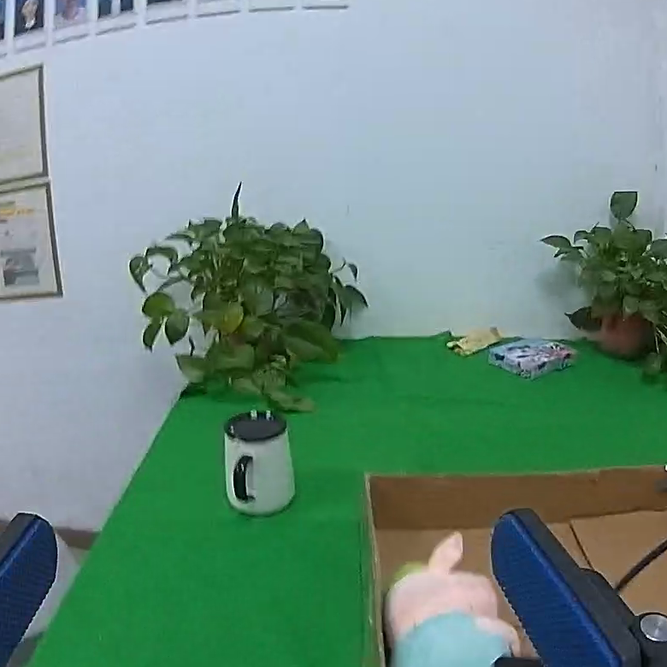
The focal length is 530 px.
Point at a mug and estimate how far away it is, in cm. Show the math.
Pixel: (259, 475)
Edges: (255, 411), (262, 514)
Size in the image = sqrt((262 - 255)^2 + (514 - 411)^2) = 103 px
True size ≈ 14.3 cm
Depth = focal length * true size / size in the image = 530 * 14.3 / 103 = 73.6 cm
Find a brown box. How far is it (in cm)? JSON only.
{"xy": [605, 517], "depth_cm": 59.7}
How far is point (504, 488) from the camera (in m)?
0.616
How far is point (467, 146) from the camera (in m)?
1.230
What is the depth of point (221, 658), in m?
0.456
